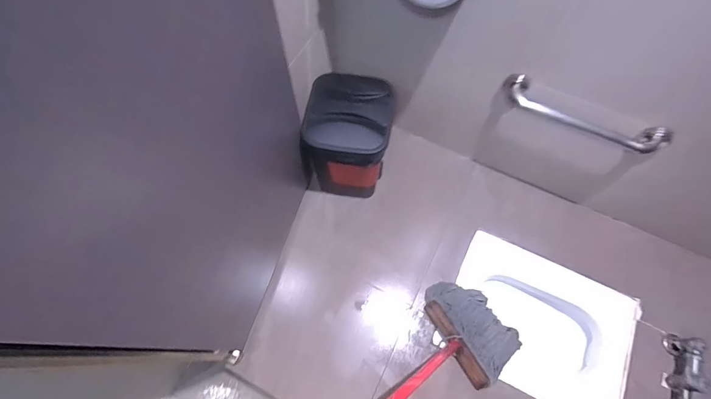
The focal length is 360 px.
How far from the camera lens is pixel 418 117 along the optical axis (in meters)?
1.222

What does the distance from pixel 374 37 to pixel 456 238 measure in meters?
0.711

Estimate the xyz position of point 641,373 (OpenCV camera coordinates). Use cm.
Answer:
(86.7, 52.9, 107.8)

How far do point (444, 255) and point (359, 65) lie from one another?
69.7 cm

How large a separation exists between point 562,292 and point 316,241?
83.5cm

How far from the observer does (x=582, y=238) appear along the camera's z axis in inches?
50.13

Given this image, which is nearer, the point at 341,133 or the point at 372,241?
the point at 341,133

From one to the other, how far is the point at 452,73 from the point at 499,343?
0.843 meters

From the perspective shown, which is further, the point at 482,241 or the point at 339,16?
the point at 482,241

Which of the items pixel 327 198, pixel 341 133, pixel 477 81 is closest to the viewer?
pixel 341 133

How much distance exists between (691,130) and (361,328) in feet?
3.937

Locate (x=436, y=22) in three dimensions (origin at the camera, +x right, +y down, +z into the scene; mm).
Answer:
(234, -509, 1023)

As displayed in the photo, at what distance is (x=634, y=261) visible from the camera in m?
1.237

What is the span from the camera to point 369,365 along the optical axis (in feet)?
3.457

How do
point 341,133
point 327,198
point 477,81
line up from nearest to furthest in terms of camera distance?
point 341,133 → point 477,81 → point 327,198

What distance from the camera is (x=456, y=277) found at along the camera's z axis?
1166 millimetres

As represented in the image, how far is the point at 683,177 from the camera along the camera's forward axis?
3.732 ft

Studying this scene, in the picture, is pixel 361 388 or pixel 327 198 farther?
pixel 327 198

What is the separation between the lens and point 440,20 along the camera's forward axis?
1012mm

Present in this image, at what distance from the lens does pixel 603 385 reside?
107.1 centimetres

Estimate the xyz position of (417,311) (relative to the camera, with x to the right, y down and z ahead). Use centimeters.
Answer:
(19.8, 35.4, 112.5)

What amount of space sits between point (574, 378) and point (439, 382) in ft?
1.445

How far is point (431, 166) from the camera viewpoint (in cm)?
126.0
